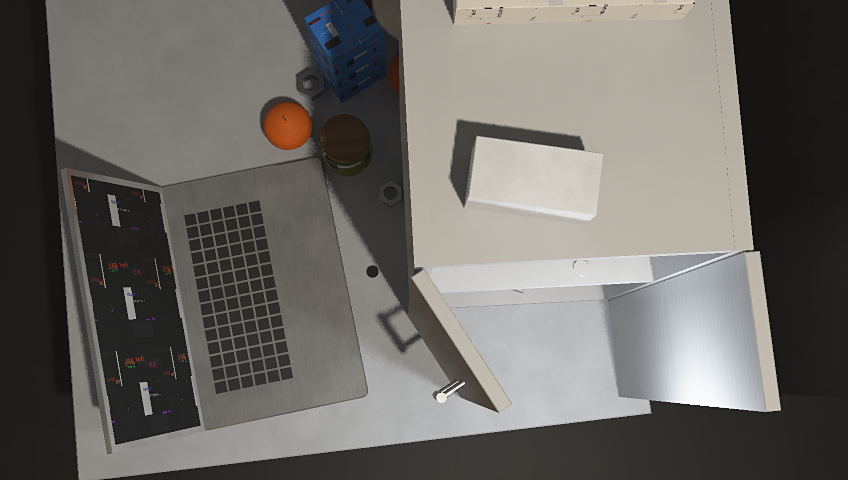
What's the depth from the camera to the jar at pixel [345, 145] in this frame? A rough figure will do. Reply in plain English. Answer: Close to 137 cm.
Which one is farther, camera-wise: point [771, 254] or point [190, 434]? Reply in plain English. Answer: Point [771, 254].
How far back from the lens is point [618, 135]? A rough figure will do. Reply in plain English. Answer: Close to 88 cm.
